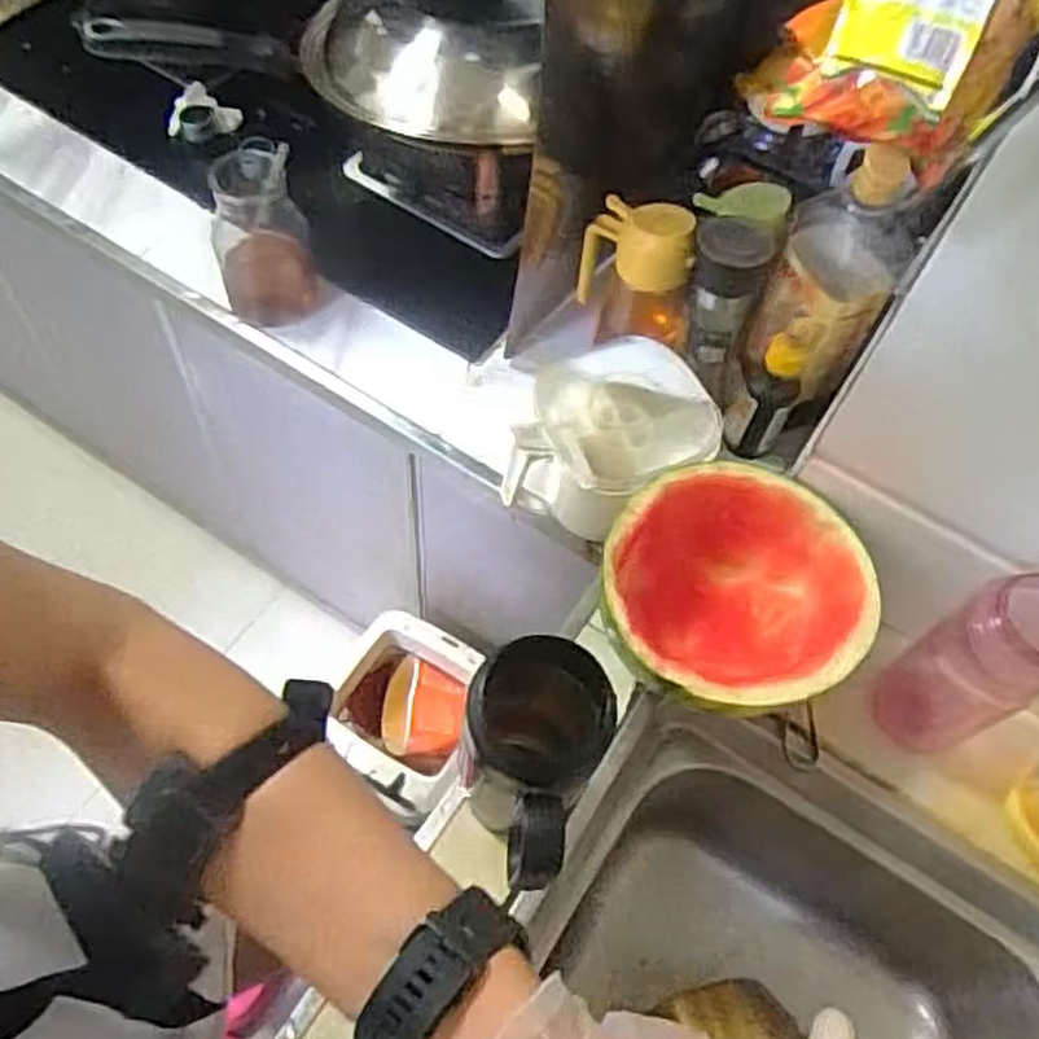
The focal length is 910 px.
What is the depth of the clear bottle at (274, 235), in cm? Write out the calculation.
Opposite edges: (239, 147), (287, 325)
Physical size ≈ 17.3 cm
Size in pixels = sqrt((287 - 239)^2 + (325 - 147)^2) = 184 px
Depth = focal length * physical size / size in pixels = 910 * 17.3 / 184 = 85.6 cm
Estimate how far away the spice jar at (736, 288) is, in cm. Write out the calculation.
Opposite edges: (729, 216), (718, 361)
Physical size ≈ 12.4 cm
Size in pixels = sqrt((729 - 718)^2 + (361 - 216)^2) = 145 px
Depth = focal length * physical size / size in pixels = 910 * 12.4 / 145 = 77.8 cm
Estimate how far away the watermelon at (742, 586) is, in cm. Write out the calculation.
Opposite edges: (602, 590), (881, 591)
Physical size ≈ 21.2 cm
Size in pixels = sqrt((881 - 602)^2 + (591 - 590)^2) = 279 px
Depth = focal length * physical size / size in pixels = 910 * 21.2 / 279 = 69.1 cm
